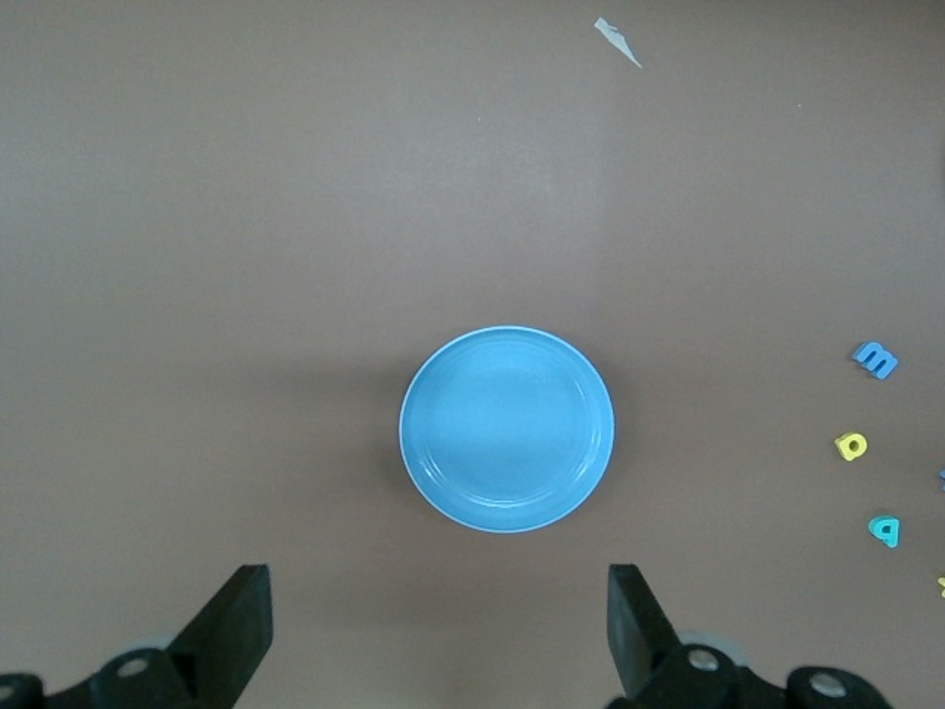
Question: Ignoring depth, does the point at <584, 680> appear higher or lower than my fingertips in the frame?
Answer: lower

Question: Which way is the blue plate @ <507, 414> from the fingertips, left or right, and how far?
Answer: right by 3.8 cm

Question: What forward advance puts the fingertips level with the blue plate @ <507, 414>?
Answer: ~37.4 cm

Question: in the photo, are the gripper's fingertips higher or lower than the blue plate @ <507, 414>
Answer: lower

